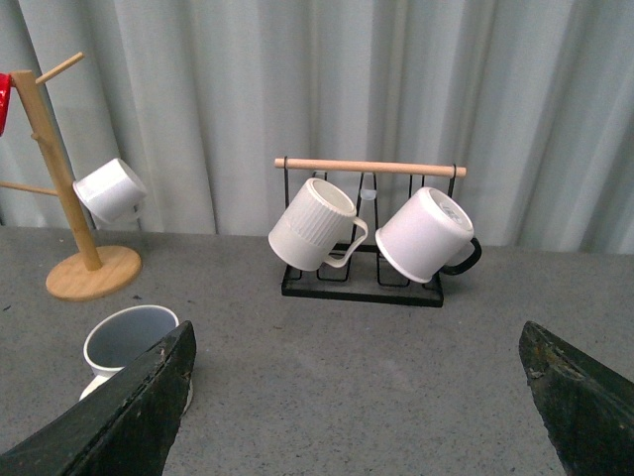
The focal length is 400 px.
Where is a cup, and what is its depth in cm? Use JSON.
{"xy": [320, 212], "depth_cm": 47.0}
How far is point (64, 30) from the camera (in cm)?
53.6
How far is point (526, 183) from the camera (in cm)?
63.2
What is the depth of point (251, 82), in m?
0.567
